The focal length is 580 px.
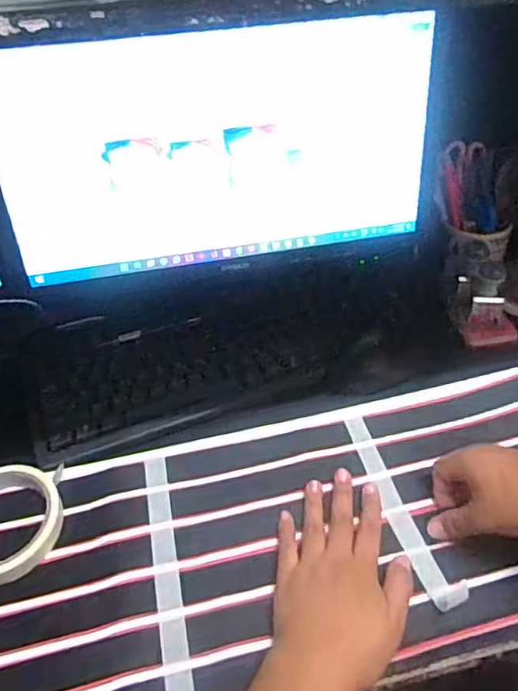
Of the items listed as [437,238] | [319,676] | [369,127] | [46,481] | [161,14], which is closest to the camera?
[161,14]

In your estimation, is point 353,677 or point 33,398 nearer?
point 353,677

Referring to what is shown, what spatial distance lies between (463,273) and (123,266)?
1.228 ft

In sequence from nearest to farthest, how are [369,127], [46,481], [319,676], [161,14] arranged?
[161,14] → [319,676] → [46,481] → [369,127]

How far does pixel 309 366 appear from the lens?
0.60 meters

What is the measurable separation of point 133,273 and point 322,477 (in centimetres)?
27.1

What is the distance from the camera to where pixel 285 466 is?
0.55 m

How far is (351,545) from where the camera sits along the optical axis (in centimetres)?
46.4

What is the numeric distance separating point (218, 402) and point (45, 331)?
0.18 meters

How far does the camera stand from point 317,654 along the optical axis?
390 millimetres

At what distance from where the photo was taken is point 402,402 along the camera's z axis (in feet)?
1.97

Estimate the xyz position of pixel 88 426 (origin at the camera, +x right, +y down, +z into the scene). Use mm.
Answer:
(-158, 72, 554)

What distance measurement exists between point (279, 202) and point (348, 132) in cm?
9.9

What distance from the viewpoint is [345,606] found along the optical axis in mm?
413

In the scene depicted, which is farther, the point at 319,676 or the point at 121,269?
the point at 121,269

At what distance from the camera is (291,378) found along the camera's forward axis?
23.44 inches

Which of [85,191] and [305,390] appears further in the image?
[305,390]

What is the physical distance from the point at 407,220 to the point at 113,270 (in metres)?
0.32

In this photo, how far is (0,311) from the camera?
0.54 meters

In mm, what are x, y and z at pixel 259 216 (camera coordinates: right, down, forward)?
(0, -134, 586)

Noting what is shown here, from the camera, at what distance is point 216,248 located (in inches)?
23.41

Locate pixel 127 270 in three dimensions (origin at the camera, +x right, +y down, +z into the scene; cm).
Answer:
(-13.3, -7.8, 58.8)

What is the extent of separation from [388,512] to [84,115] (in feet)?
1.40
